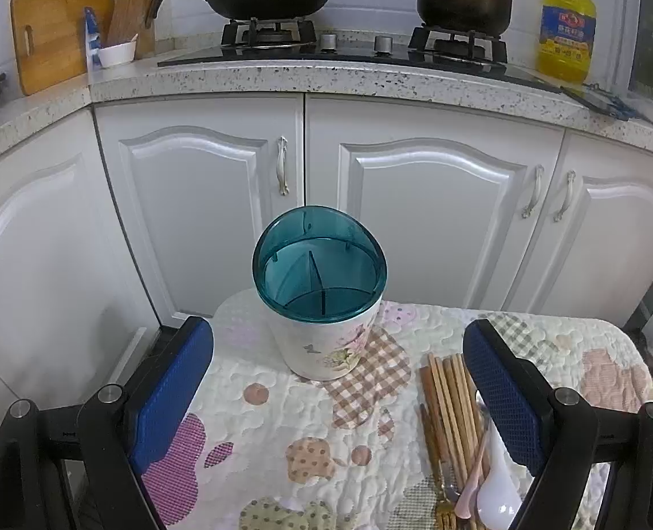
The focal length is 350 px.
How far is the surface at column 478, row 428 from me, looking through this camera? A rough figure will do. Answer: 30 centimeters from the camera.
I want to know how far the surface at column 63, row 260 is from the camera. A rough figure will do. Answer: I'd estimate 56 centimeters.
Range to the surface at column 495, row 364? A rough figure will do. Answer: Roughly 9 centimeters.
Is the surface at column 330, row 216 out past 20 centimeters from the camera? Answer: yes
